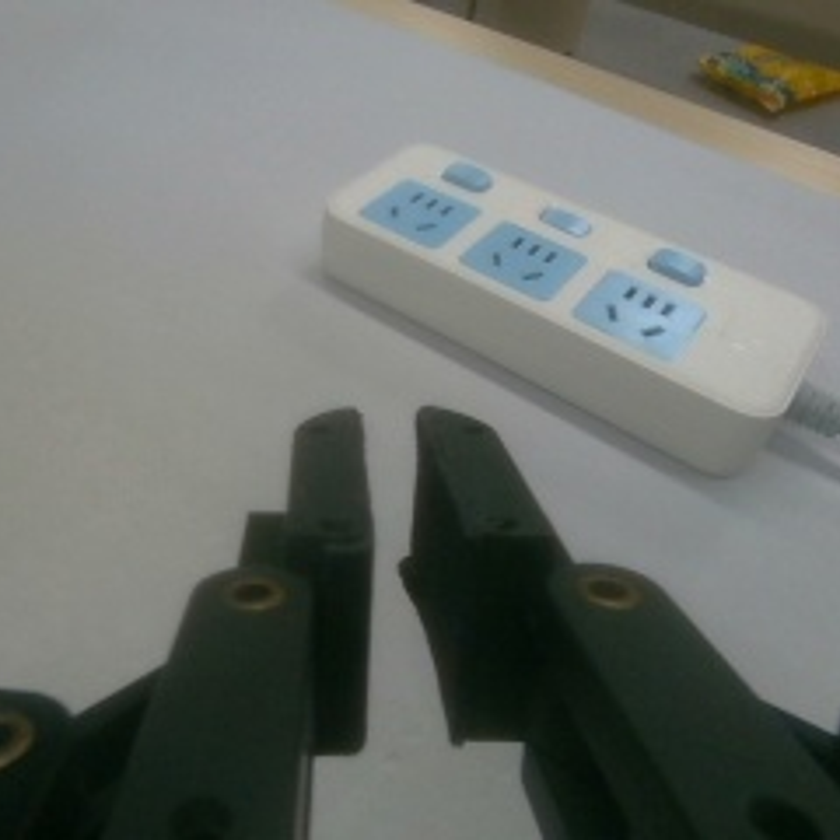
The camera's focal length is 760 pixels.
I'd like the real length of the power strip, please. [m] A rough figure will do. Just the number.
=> 0.16
